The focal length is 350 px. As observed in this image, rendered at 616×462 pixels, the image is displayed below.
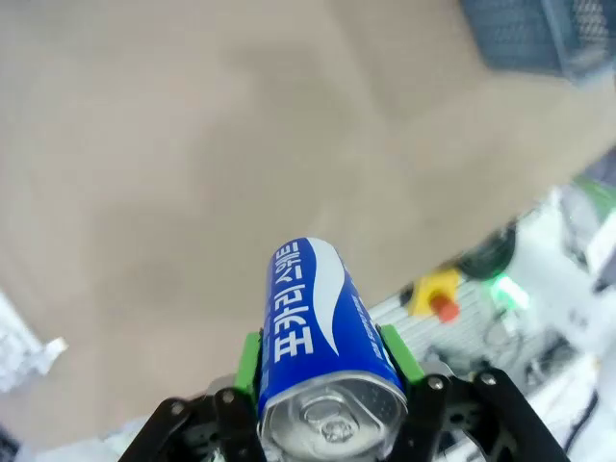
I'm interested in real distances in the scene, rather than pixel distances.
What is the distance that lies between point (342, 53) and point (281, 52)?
0.189 feet

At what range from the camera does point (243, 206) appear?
13.03 inches

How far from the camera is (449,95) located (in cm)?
33.1

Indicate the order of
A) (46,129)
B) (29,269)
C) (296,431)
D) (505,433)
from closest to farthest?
(505,433)
(296,431)
(46,129)
(29,269)

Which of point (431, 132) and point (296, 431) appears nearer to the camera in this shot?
point (296, 431)

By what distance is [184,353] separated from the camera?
14.91 inches

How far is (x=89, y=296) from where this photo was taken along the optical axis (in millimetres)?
326

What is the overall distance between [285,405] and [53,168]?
0.325 meters

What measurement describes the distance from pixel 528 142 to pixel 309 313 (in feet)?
1.325

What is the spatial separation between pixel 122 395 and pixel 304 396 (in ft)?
1.325

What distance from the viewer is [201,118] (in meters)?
0.290

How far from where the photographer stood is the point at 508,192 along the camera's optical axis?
39.3 cm

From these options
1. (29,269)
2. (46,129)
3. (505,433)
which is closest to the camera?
(505,433)

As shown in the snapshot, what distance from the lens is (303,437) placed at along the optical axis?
0.105 m

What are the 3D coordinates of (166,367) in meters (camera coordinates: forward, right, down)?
(0.380, -0.181, 0.144)

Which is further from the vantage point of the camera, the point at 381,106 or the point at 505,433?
the point at 381,106

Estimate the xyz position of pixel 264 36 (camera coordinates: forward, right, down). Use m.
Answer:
(0.273, -0.046, -0.192)

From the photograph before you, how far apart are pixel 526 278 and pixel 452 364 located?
0.231 meters

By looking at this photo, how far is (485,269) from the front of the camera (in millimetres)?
575

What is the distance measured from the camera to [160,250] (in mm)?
327

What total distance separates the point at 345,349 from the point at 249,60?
274mm

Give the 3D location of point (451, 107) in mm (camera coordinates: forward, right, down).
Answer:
(336, 148, -153)

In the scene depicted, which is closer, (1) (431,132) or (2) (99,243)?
(2) (99,243)
